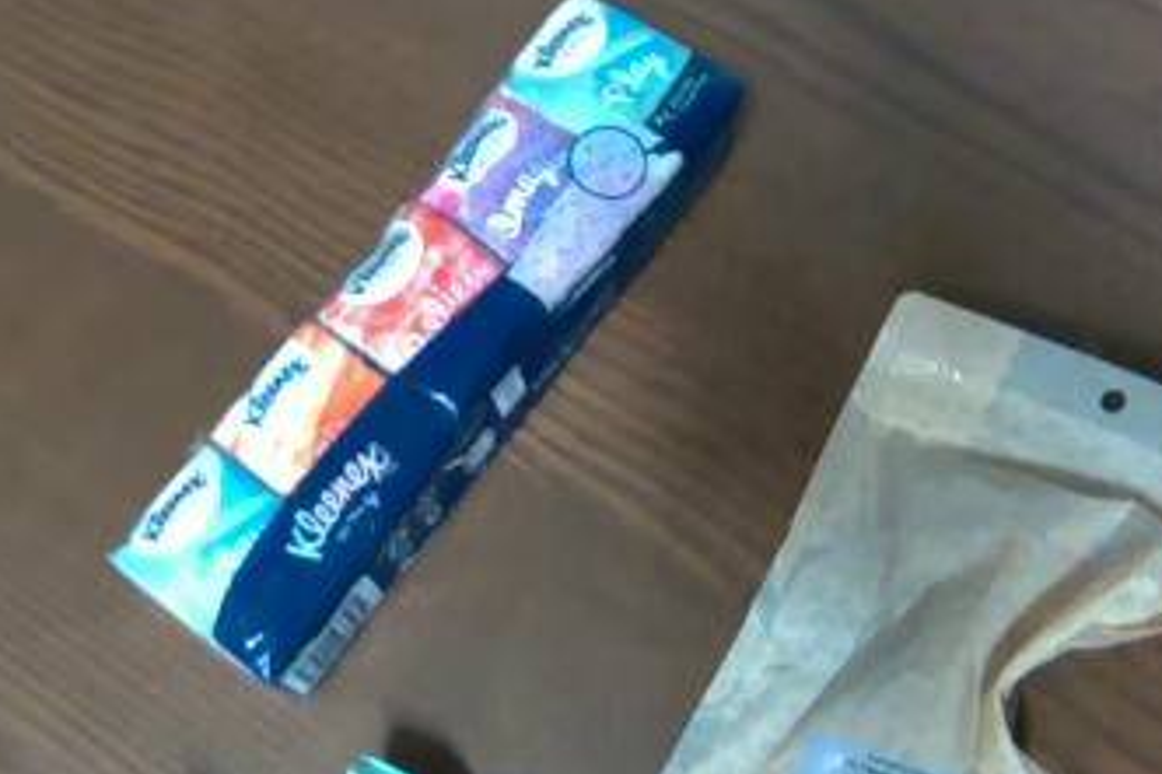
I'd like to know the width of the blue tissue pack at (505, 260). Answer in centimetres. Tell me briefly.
About 7.9 cm.
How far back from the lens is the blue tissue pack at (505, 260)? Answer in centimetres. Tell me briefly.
38.4 cm from the camera.
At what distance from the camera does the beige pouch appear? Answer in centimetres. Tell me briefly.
Roughly 36.8 cm from the viewpoint.
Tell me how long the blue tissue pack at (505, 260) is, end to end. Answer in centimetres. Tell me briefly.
Approximately 26.4 cm.
